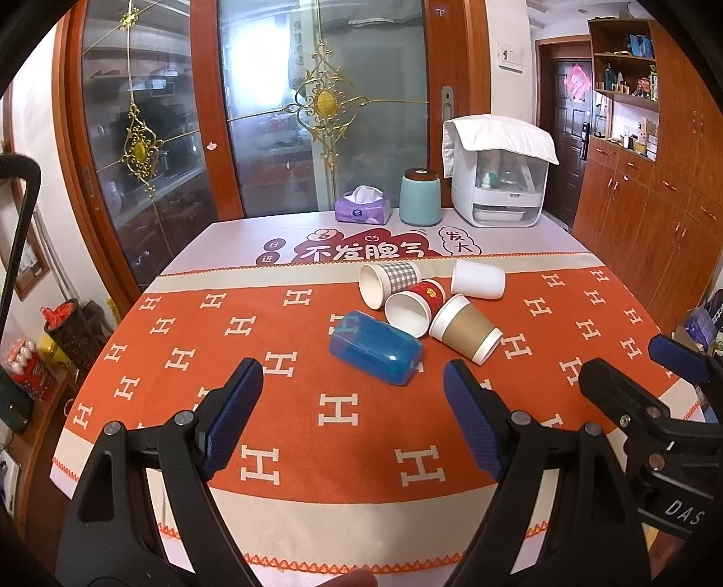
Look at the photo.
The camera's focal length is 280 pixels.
<question>Please compare pixel column 139, row 290 and pixel column 340, row 159 and say which is nearer to the camera.</question>
<answer>Pixel column 340, row 159.</answer>
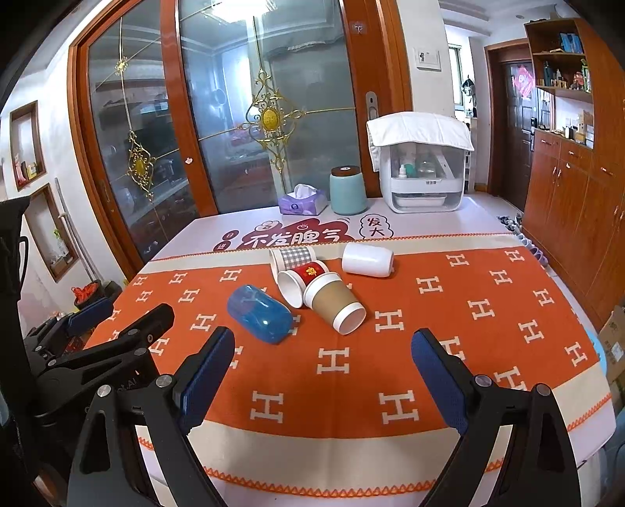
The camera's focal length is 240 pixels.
<question>Please compare pixel column 447, row 131 and pixel column 255, row 89 and say which is nearer to the camera.</question>
<answer>Pixel column 447, row 131.</answer>
